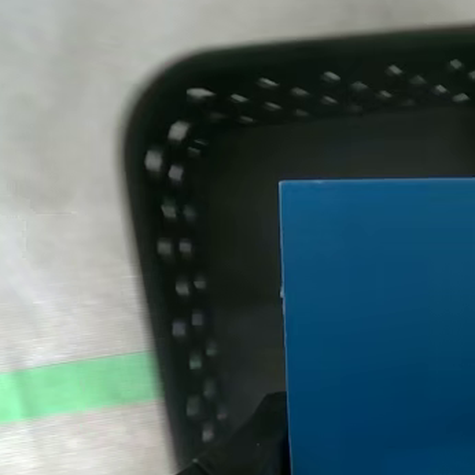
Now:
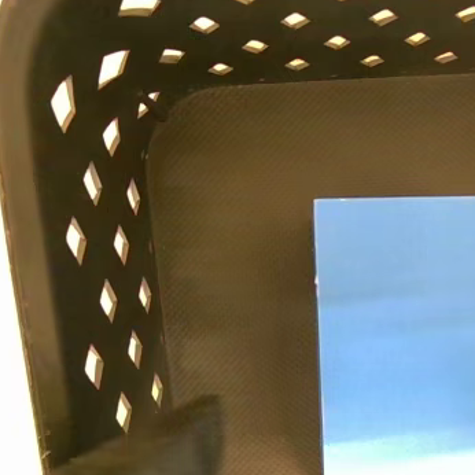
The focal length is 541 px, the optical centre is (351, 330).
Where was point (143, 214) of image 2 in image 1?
[198, 223]
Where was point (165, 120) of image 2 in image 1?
[208, 156]
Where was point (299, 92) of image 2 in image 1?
[303, 130]
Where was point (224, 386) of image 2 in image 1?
[257, 346]
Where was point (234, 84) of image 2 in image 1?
[255, 127]
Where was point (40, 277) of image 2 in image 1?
[149, 274]
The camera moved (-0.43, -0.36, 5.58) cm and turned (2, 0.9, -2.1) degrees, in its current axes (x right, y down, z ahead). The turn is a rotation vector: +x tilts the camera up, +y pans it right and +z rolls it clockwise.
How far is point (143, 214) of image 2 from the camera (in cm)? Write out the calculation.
Same point in image 1: (198, 223)
Lens distortion: small
With the camera's turn undone = (198, 223) rotated by (-2, -0.9, 2.1) degrees = (193, 236)
Disparity in x = 193 - 143 = 50 px
Pixels from centre = 193 - 351 = -158 px
Depth = (focal length · move right - pixels from centre · move ahead) / disparity = (541 · (-0.43) - (-158) · 5.58) / 50 = (-232.63 - (-881.64)) / 50 = 649.01 / 50 = 13.0 cm
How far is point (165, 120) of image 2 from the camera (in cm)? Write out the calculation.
Same point in image 1: (208, 156)
Lens distortion: small
With the camera's turn undone = (208, 156) rotated by (-2, -0.9, 2.1) degrees = (207, 171)
Disparity in y = 171 - 120 = 51 px
Pixels from centre = 171 - 330 = -159 px
Depth = (focal length · move down - pixels from centre · move ahead) / disparity = (541 · (-0.36) - (-159) · 5.58) / 51 = (-194.76 - (-887.22)) / 51 = 692.46 / 51 = 13.6 cm
